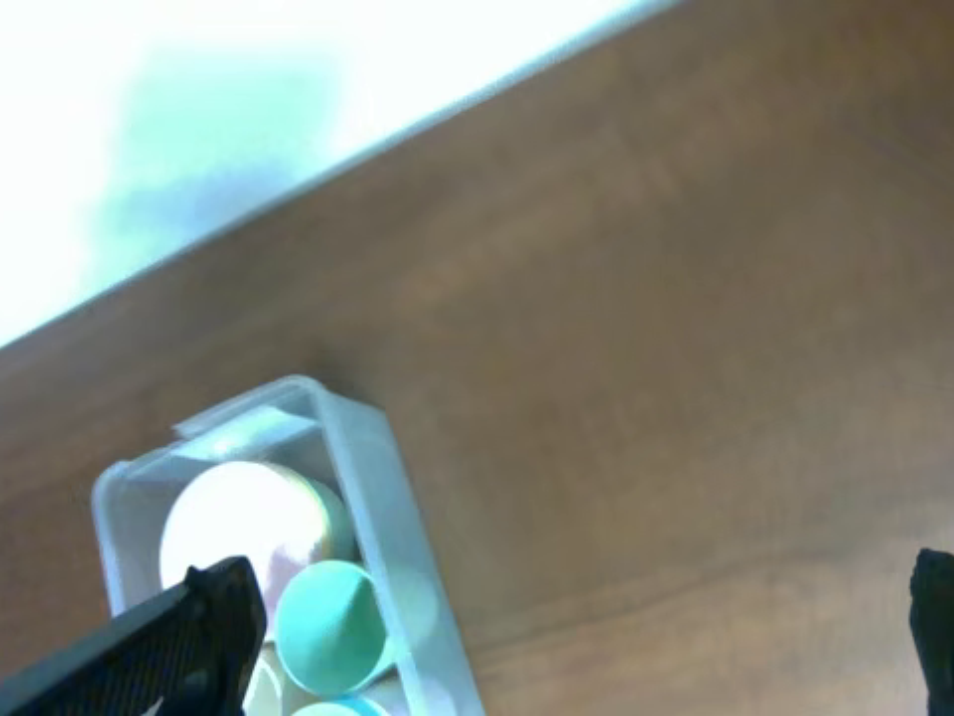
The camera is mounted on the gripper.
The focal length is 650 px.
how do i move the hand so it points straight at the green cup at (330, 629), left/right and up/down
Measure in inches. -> Left: 6.0 inches and down: 9.9 inches.
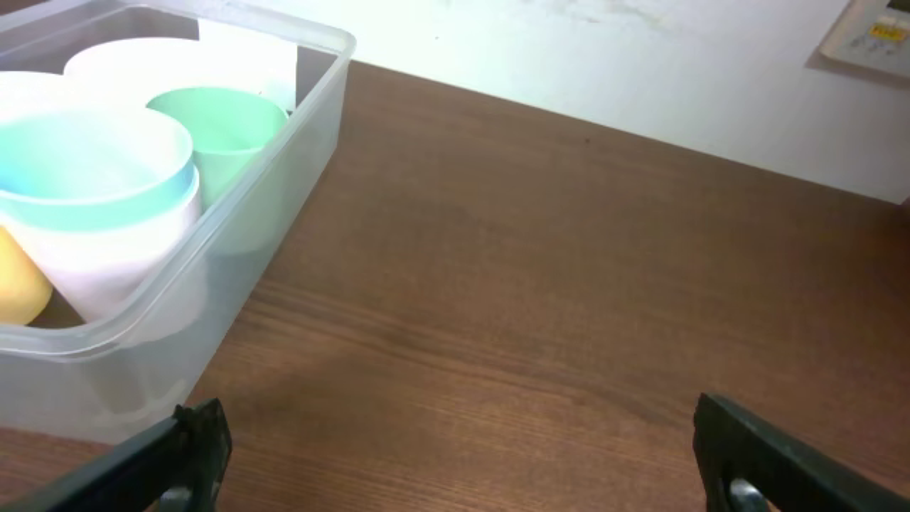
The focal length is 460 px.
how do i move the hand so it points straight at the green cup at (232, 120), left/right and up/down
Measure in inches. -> Left: 5.4 inches and up: 1.1 inches.
